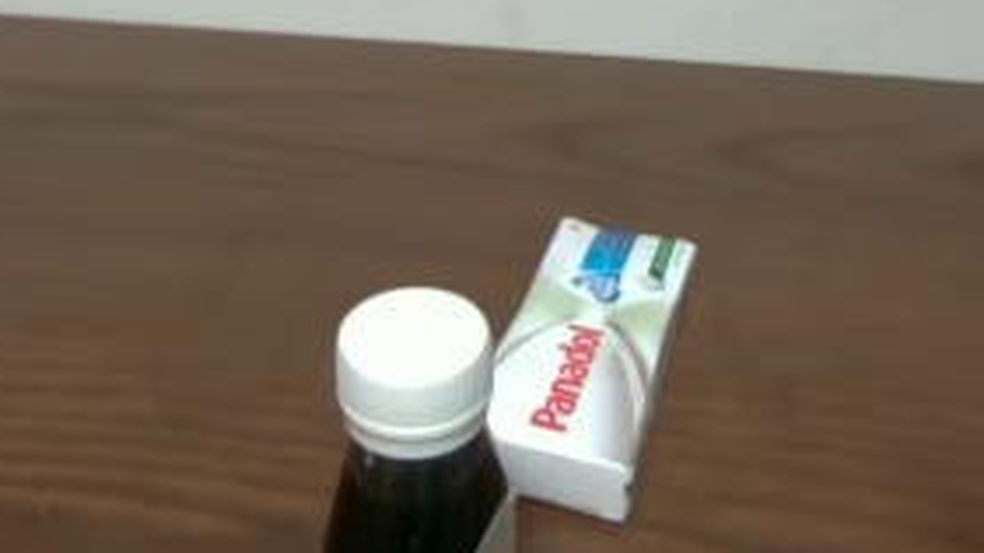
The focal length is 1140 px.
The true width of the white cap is 29 mm.
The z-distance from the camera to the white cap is 218 mm.
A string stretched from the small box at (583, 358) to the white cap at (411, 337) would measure 133 mm.
